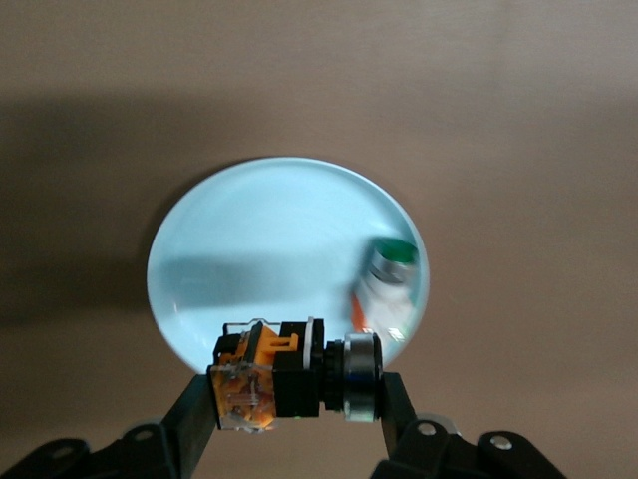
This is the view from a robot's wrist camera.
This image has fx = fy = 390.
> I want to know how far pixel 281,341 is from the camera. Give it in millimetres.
roughly 154 millimetres
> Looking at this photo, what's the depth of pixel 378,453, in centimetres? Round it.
roughly 36 centimetres
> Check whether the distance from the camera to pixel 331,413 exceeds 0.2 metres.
yep
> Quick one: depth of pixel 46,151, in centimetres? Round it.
roughly 22 centimetres
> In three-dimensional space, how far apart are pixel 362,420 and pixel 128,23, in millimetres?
roughly 223 millimetres
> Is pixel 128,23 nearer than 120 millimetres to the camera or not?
nope
